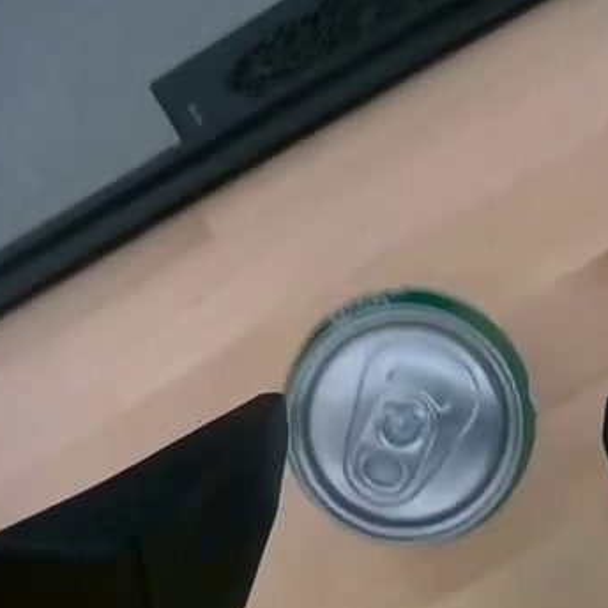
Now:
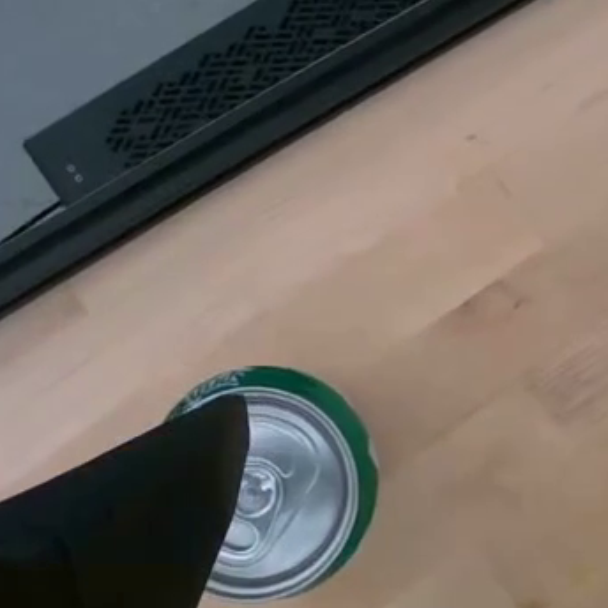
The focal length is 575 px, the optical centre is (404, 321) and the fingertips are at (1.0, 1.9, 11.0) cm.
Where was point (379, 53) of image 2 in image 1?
out of view
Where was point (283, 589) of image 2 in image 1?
[434, 532]
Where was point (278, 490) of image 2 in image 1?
[432, 424]
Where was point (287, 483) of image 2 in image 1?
[442, 418]
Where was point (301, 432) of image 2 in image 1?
[460, 363]
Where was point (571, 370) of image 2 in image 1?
out of view
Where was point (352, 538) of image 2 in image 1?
[512, 482]
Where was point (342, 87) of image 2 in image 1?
[481, 10]
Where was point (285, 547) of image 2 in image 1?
[435, 488]
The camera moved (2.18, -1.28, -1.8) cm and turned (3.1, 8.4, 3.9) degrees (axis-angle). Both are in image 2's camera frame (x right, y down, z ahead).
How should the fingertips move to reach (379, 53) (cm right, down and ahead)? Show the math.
In image 1: out of view, so can't triangulate
Depth ≈ 28.2 cm
Right of the camera = (x − centre x) × depth / focal length = (379 − 404) × 28.2 / 575 = -1.2 cm
Down from the camera = (y − centre y) × depth / focal length = (53 − 321) × 28.2 / 575 = -13.1 cm
From the fingertips = (right, down, depth) − fingertips = (-1.2, -13.1, 28.2) − (1.0, 1.9, 11.0) = (-2.2, -15.0, 17.2) cm
Between the fingers? no
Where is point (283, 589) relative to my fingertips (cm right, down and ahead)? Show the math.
In image 1: (434, 532)
Lens distortion: small
Without the rotation = (434, 532) rotated by (-3.1, -8.4, -3.9) degrees = (365, 569)
Shift in x = 365 − 283 = 82 px
Pixels from centre = 365 − 404 = -39 px
Depth = (focal length × move right − pixels from centre × move ahead) / shift = (575 × 2.18 − (-39) × (-1.8)) / 82 = (1253.5 − 70.2) / 82 = 1183.3 / 82 = 14.4 cm
Right of the camera = (x − centre x) × depth / focal length = (283 − 404) × 14.4 / 575 = -3.0 cm
Down from the camera = (y − centre y) × depth / focal length = (589 − 321) × 14.4 / 575 = 6.7 cm
From the fingertips = (right, down, depth) − fingertips = (-3.0, 6.7, 14.4) − (1.0, 1.9, 11.0) = (-4.0, 4.8, 3.4) cm
Between the fingers? no
